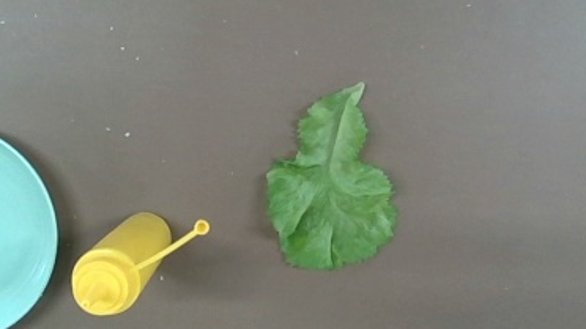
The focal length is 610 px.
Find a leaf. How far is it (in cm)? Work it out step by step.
Pixel: (330, 199)
Edge pixels: (306, 115), (348, 263)
Size in pixels = √((348 - 306)² + (263 - 115)²) = 154 px
Actual size ≈ 13.7 cm
Depth = focal length · actual size / size in pixels = 610 · 13.7 / 154 = 54.3 cm
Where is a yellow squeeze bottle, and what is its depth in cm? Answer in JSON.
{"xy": [114, 273], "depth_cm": 40.2}
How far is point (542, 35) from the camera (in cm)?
53.5
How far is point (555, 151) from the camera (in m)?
0.543
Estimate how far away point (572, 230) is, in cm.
54.9
